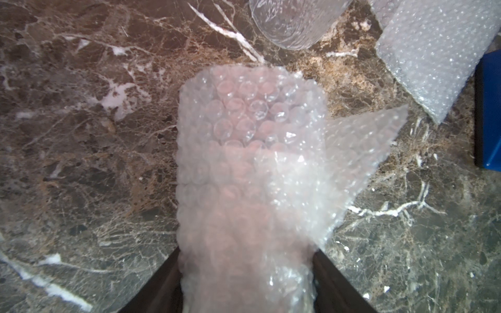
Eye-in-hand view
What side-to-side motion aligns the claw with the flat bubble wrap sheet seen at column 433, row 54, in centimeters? 22.9 right
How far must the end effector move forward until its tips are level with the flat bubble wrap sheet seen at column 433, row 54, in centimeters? 17.8
